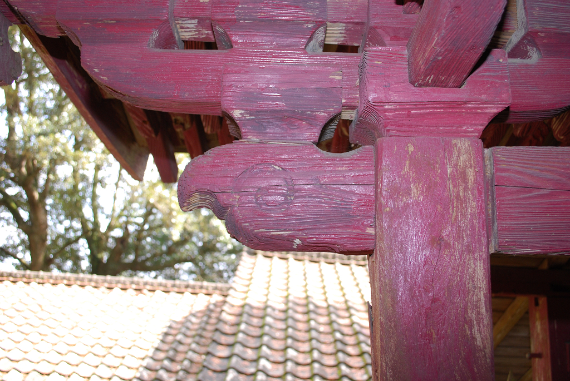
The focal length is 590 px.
The longest measurement of the carved animal head ornament is around 37.0 cm.
To fit around the carved animal head ornament, the fingers should spread 20.1 cm.
